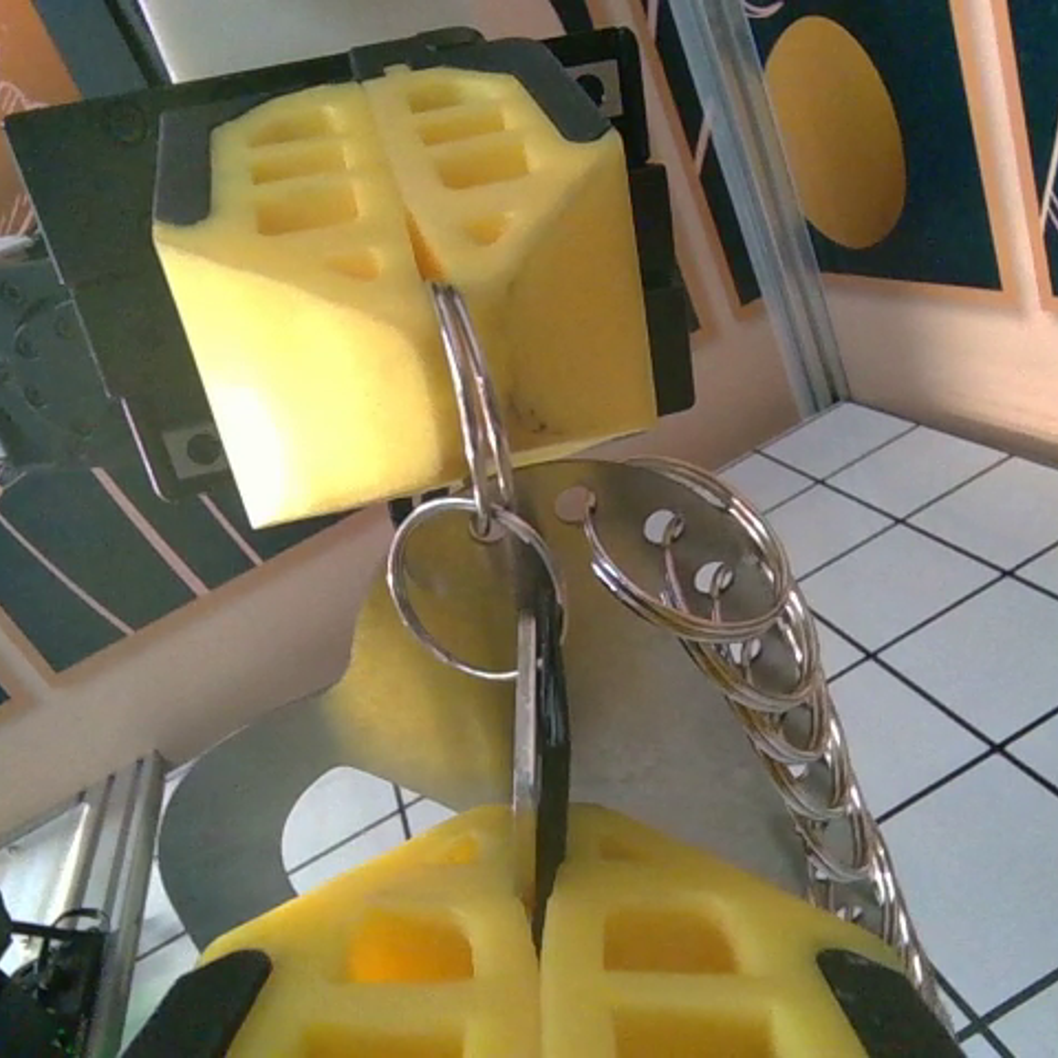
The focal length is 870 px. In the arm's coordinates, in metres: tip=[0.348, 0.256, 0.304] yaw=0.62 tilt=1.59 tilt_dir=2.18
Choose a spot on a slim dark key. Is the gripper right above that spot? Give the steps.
Slim dark key: pixel (538, 706)
Where the gripper would land: below the picture
Gap right in the picture: about 0.008 m
Gap up in the picture: about -0.002 m
Picture right, in the arm's axes = (cos(yaw), sin(yaw)) = (cos(0.62), sin(0.62)) = (0.814, 0.581)
Picture up, in the arm's axes = (-sin(yaw), cos(yaw)) = (-0.581, 0.814)
Move = gap right * picture right + gap up * picture up = 0.008 * (0.814, 0.581) + (-0.002) * (-0.581, 0.814) = (0.008, 0.003) m
Goal = tip + move = (0.348, 0.256) + (0.008, 0.003) = (0.356, 0.259) m
Length of the move = sqrt(0.008^2 + 0.003^2) = 0.009 m
Lined up (within 0.02 m)? 0.009 < 0.02, so yes
